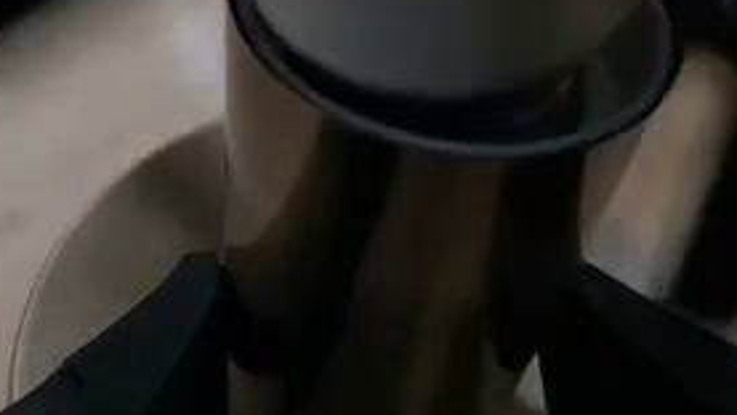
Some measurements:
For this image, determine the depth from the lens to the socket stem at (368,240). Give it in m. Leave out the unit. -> 0.08
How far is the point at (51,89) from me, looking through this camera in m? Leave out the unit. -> 0.34
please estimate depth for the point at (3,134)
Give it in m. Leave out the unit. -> 0.31
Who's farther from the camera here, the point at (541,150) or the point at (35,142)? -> point at (35,142)
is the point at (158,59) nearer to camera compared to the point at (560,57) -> no
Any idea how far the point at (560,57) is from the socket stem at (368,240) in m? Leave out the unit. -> 0.02
